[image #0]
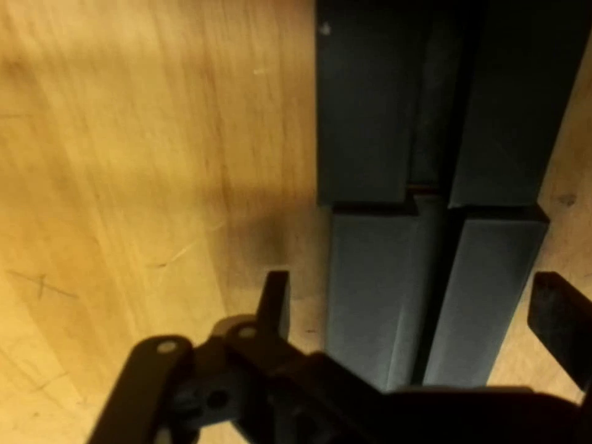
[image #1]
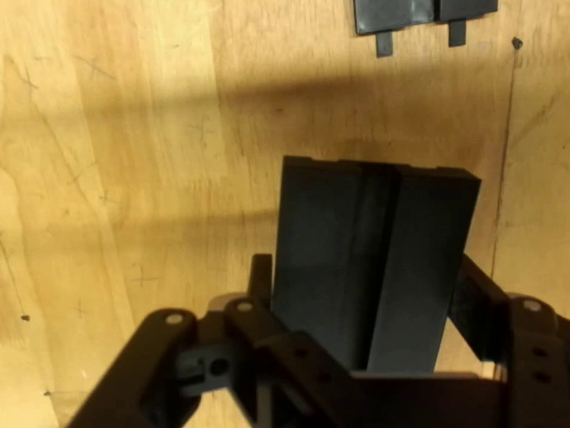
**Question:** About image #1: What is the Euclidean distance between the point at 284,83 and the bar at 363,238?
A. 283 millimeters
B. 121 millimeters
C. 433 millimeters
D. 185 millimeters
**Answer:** B

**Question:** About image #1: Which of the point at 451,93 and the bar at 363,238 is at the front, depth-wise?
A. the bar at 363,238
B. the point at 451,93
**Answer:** A

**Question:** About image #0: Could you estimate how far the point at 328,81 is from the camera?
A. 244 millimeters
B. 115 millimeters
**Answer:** B

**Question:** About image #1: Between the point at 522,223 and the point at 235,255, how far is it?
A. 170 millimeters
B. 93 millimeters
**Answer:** A

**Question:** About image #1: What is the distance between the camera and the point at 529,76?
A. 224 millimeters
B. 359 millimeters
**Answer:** A

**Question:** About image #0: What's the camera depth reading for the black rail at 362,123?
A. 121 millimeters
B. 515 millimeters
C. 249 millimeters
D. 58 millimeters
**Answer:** A

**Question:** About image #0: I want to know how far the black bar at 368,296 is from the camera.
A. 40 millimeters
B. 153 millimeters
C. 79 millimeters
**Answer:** B

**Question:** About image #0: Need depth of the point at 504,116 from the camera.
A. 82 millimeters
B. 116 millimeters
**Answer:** B

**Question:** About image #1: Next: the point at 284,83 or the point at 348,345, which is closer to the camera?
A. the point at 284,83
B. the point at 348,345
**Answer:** B

